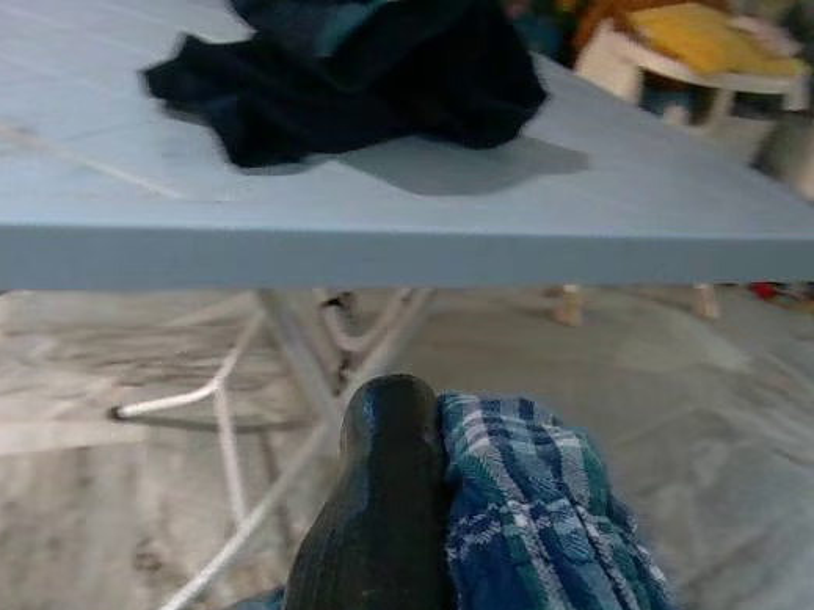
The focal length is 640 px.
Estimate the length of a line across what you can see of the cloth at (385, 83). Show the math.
True span ~ 31.2 cm
Opposite edges: (146, 83), (538, 83)
Span in the image = 538 - 146 = 392 px
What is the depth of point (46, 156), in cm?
39.5
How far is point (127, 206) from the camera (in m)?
0.364
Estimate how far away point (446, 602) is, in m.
0.061
